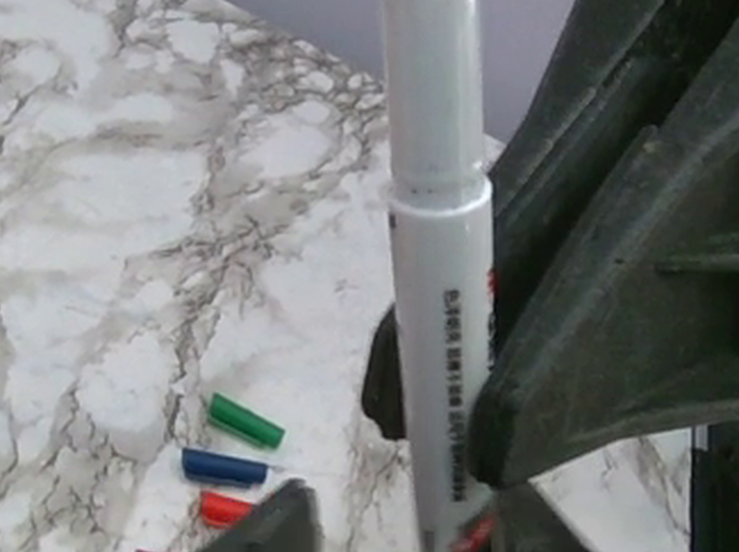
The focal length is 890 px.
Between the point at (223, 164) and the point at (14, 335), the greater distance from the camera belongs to the point at (223, 164).
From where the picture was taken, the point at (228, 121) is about 25 inches away.
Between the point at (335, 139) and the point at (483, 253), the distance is 23 inches.
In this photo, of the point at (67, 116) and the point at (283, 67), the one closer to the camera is the point at (67, 116).
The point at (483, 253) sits 4 inches from the camera.
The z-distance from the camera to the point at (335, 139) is 27 inches.
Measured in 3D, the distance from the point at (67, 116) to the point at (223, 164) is 4 inches.
